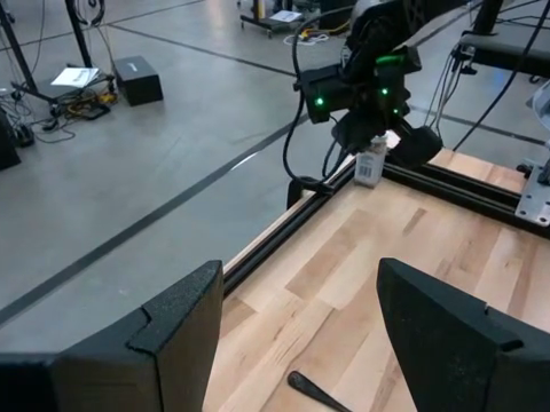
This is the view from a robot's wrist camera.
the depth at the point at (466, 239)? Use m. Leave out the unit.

0.605

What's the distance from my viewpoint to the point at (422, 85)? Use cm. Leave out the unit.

321.3

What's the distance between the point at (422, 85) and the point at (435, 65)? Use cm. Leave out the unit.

47.9

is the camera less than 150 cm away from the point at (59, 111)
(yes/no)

no

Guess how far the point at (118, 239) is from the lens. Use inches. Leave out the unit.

72.5

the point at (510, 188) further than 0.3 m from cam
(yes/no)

yes

